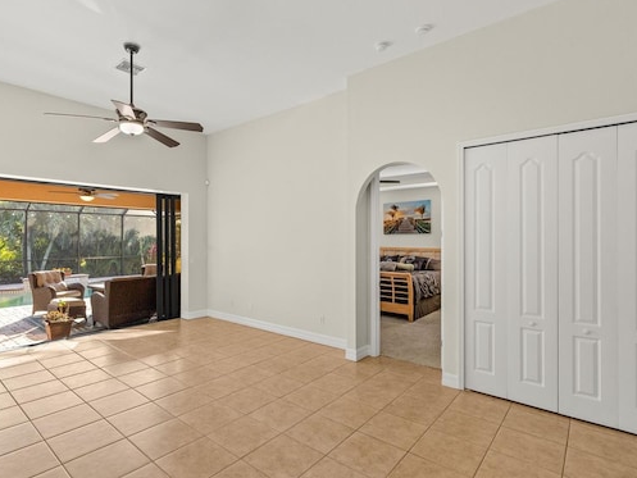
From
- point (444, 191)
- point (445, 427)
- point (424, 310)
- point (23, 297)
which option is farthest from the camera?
point (23, 297)

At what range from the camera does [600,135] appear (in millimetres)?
2948

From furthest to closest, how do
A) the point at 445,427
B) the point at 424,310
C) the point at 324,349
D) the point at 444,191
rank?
the point at 424,310, the point at 324,349, the point at 444,191, the point at 445,427

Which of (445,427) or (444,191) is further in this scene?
(444,191)

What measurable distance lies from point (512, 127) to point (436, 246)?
600 centimetres

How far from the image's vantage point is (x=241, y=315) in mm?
6011

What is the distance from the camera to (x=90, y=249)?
11.6 meters

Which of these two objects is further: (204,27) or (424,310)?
(424,310)

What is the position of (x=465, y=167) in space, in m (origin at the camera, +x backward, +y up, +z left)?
(-3.57, 0.70, -1.43)

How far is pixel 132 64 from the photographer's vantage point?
12.3 ft

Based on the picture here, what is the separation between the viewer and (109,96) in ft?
15.2

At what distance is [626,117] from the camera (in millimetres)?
2828

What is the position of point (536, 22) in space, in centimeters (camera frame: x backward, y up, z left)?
(-319, 187, -186)

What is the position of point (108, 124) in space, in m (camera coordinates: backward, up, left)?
(-5.13, 1.75, 3.25)

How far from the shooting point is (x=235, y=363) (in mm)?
4112

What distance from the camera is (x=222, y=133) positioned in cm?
632

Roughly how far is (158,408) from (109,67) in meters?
3.70

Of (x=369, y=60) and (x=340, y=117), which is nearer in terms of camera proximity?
(x=369, y=60)

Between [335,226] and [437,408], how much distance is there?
2494 mm

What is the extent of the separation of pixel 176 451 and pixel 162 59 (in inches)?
150

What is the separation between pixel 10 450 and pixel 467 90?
4.80 meters

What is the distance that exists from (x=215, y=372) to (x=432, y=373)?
238cm

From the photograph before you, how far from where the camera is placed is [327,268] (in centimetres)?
494
